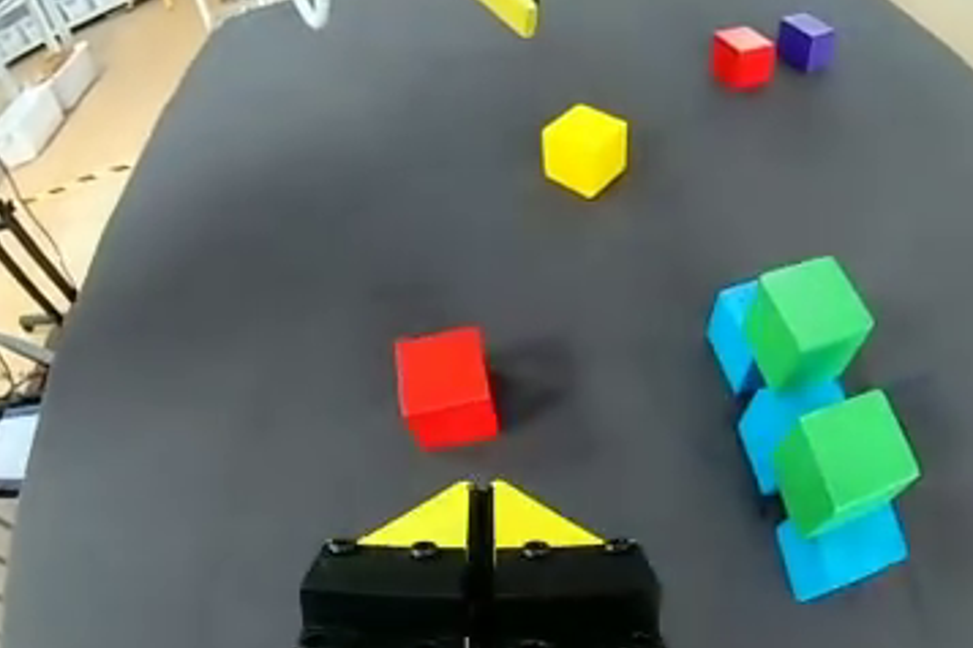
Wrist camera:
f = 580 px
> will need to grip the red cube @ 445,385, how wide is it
Probably around 1.2 inches.
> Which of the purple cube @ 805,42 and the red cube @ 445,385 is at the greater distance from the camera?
Looks like the purple cube.
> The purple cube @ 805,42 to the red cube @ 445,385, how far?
About 13.0 inches apart.
